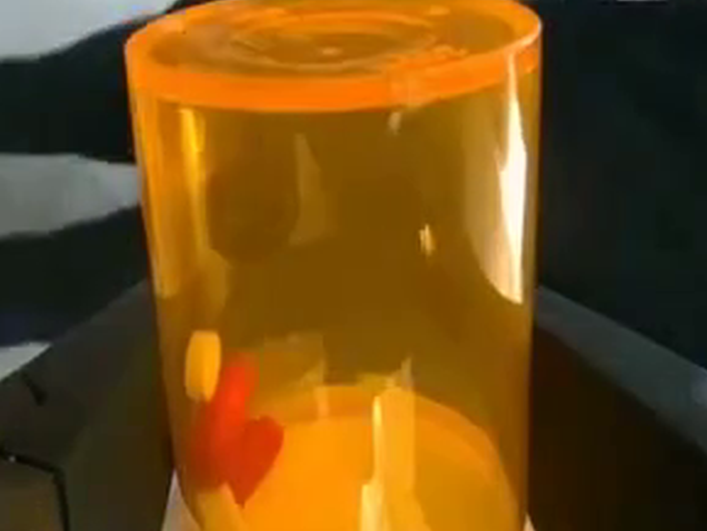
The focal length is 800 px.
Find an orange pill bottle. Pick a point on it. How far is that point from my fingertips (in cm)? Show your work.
Where the fingertips would meet: at (342, 307), depth ≈ 11.0 cm
Orange pill bottle: at (336, 285), depth ≈ 7.5 cm
Forward = object depth - fingertip depth = 7.5 - 11.0 = -3.5 cm
Right of the fingertips ≈ -0.4 cm
Down from the fingertips ≈ -0.8 cm
Distance = √(forward² + right² + down²) = √((-3.5)² + (-0.4)² + (-0.8)²) = 3.6 cm
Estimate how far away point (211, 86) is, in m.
0.071
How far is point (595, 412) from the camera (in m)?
0.075
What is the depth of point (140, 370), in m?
0.078
